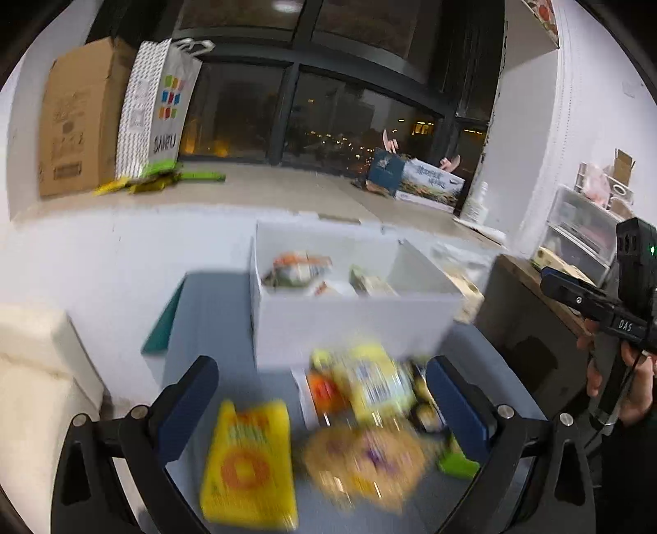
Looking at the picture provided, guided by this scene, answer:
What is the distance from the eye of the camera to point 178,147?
0.70 meters

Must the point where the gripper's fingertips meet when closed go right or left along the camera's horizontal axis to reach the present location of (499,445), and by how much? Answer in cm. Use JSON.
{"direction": "right", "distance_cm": 5.0}

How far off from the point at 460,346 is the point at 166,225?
1.896 feet

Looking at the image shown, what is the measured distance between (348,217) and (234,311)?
0.28 m

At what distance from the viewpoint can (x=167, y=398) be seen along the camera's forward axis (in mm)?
70

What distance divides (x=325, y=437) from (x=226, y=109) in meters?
0.99

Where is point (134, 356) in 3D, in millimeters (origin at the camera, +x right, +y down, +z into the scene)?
(-503, 190, 509)

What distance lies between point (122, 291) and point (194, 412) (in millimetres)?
502

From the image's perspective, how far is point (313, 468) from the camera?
19.1 cm

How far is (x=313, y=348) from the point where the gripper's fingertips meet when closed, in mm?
169

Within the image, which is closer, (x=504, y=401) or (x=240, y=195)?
(x=504, y=401)

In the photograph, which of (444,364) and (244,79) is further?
(244,79)

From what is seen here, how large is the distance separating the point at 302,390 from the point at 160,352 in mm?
446

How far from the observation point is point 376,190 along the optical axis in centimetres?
77.8

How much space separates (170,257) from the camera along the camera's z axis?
408 millimetres

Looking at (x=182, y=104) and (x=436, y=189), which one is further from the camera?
(x=436, y=189)

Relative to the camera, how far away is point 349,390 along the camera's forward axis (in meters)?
0.23

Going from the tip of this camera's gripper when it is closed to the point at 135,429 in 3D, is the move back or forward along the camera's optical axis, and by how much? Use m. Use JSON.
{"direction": "back", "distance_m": 0.079}

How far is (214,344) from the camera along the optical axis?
31.2 cm

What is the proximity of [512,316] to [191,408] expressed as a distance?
1.30m

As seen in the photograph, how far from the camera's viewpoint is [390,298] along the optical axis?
0.28 m

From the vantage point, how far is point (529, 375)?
95.6cm

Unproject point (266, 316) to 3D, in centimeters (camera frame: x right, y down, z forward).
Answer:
(-5.8, 3.2, 24.9)

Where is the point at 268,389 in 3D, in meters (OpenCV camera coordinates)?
(-0.066, 0.124, 0.276)

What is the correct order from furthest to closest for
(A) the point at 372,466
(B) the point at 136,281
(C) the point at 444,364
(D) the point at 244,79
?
(D) the point at 244,79 > (B) the point at 136,281 > (A) the point at 372,466 > (C) the point at 444,364

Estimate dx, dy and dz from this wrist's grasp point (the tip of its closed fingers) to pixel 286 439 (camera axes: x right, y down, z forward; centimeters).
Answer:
(-3.6, 11.3, 7.8)

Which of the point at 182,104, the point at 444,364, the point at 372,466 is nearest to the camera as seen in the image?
the point at 444,364
